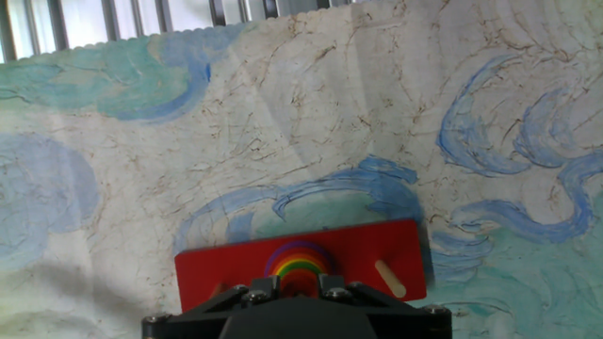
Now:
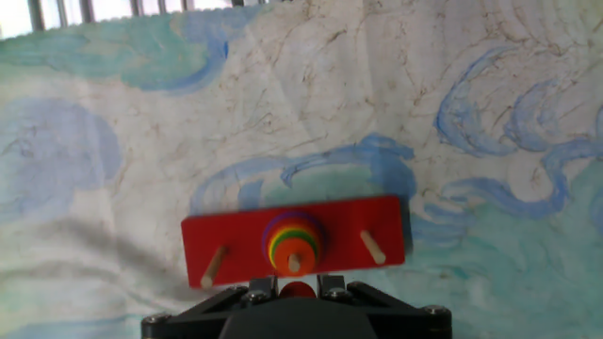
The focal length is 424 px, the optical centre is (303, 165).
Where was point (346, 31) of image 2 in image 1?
[335, 47]
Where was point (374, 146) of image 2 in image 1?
[373, 170]
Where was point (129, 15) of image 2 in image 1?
[105, 40]
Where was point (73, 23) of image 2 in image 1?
[46, 51]
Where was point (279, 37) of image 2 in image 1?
[264, 57]
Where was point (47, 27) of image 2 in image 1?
[19, 57]
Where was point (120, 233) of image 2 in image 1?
[97, 279]
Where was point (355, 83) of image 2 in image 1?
[348, 102]
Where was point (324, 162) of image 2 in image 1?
[319, 189]
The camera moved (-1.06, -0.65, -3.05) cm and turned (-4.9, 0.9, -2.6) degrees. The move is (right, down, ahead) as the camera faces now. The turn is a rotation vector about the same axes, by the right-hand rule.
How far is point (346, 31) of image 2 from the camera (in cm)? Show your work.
Match in image 1: (335, 47)
Lens distortion: small
Without the rotation = (335, 47) rotated by (4.9, -0.9, 2.6) degrees = (335, 9)
Disparity in y = 9 − 31 = -22 px
Pixels from centre = 9 − 165 = -156 px
Depth = (focal length × move down − pixels from centre × move ahead) ÷ disparity = (424 × (-0.65) − (-156) × (-3.05)) ÷ (-22) = (-275.6 − 475.8) ÷ (-22) = -751.4 ÷ (-22) = 34.2 cm
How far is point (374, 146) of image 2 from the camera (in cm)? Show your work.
Match in image 1: (373, 170)
Lens distortion: small
Without the rotation = (373, 170) rotated by (4.9, -0.9, 2.6) degrees = (367, 137)
Disparity in y = 137 − 146 = -9 px, too small to triangulate
Depth by eye ≈ 35.4 cm
